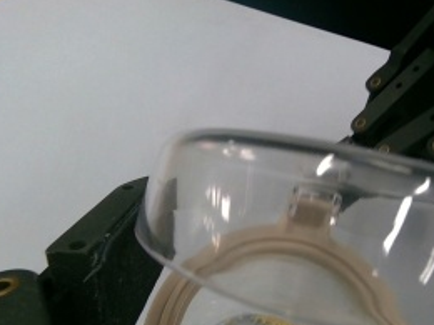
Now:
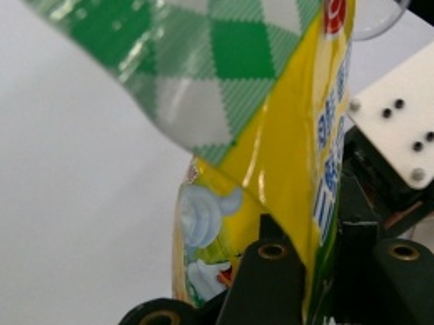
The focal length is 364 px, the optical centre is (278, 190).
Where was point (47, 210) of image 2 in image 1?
out of view
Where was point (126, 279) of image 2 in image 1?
out of view
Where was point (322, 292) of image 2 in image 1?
on the gripper
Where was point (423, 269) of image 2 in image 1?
on the gripper
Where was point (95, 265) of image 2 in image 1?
out of view
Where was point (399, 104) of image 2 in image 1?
out of view
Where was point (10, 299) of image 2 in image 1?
out of view
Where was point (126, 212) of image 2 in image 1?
out of view
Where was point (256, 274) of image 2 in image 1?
on the gripper
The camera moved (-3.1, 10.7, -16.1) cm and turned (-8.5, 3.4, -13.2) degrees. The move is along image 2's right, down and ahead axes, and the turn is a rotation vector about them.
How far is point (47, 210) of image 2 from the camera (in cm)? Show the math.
Match in image 1: out of view, so can't triangulate
Depth by eye ≈ 26.5 cm
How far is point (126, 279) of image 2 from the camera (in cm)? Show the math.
Match in image 1: out of view, so can't triangulate
Depth by eye ≈ 26.3 cm
